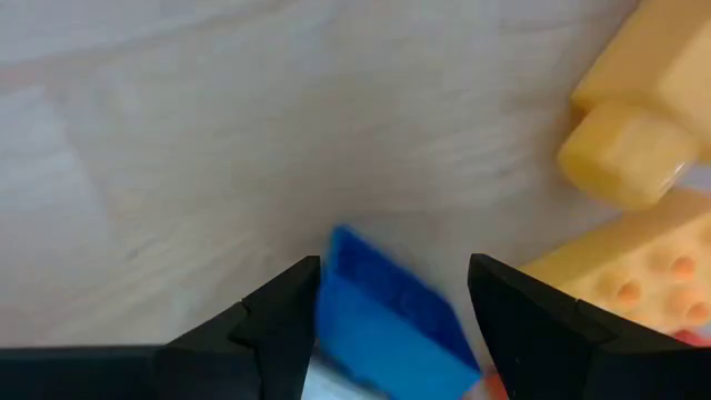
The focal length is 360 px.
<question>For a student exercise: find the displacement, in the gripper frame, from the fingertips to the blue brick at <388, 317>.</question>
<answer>left by 0.2 centimetres / down by 0.4 centimetres / back by 1.9 centimetres</answer>
